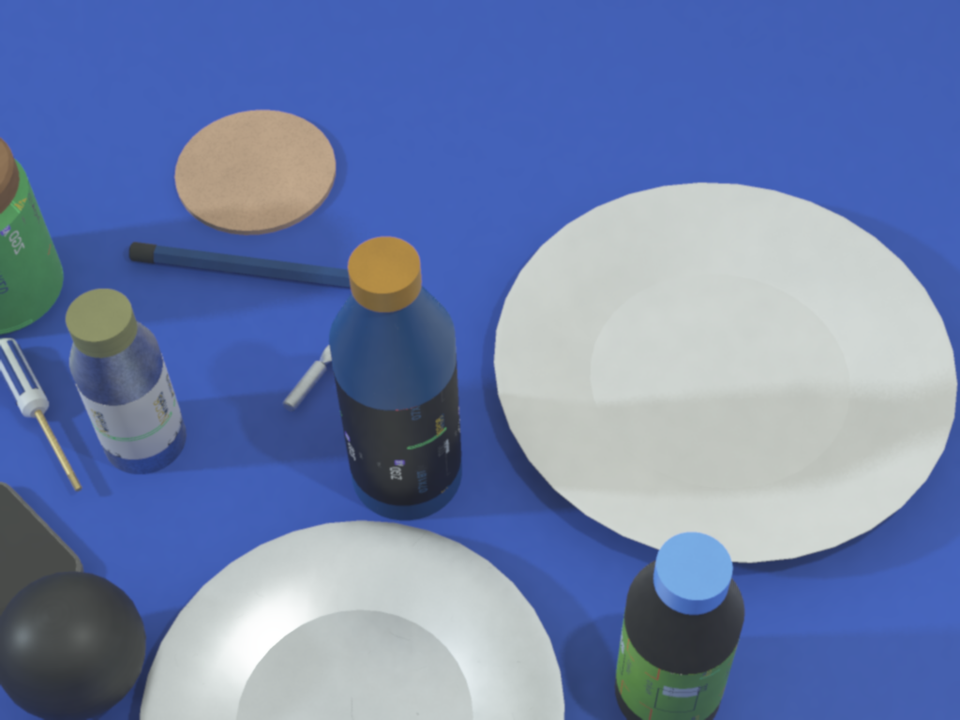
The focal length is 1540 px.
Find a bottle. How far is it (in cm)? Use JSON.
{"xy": [124, 383], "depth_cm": 71.7}
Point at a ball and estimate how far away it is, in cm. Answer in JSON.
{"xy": [70, 646], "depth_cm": 65.9}
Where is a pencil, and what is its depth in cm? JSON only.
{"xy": [238, 264], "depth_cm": 84.3}
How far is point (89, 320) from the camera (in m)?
0.702
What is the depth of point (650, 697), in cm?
66.4
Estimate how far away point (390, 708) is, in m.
0.703
